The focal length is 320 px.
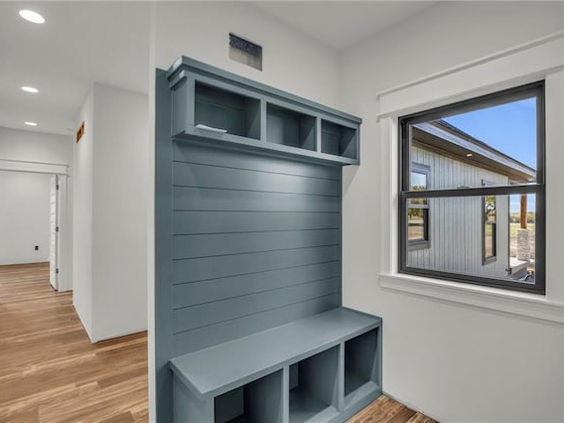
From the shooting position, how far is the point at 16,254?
8299 mm

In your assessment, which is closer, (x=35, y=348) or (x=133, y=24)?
(x=133, y=24)

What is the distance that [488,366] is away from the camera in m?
1.89

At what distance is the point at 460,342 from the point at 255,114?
1943 mm

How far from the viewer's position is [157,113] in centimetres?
175

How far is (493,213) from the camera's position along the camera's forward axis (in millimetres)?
2008

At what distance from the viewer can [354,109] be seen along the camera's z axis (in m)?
2.61

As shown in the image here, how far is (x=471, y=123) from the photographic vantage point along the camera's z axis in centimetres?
209

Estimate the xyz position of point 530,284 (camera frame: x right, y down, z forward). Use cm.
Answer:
(142, 42, 177)

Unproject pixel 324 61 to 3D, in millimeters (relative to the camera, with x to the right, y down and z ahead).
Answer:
(355, -1255, 2633)

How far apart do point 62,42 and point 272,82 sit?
191 centimetres

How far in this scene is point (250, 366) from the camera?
1.71 m

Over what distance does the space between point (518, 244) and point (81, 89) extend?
4522mm

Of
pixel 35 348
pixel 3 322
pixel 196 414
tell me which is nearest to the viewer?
pixel 196 414

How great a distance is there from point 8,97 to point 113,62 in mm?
2086

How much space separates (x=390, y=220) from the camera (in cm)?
236

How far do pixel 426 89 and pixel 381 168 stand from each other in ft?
1.99

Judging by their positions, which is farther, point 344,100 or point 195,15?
point 344,100

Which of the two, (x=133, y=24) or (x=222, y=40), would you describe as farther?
(x=133, y=24)

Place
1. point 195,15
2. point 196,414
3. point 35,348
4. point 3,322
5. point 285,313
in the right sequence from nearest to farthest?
point 196,414 → point 195,15 → point 285,313 → point 35,348 → point 3,322

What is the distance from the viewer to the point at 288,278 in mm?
2339

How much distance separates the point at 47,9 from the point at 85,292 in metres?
2.91

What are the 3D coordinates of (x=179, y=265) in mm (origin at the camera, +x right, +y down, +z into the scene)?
(-582, 308, 1811)
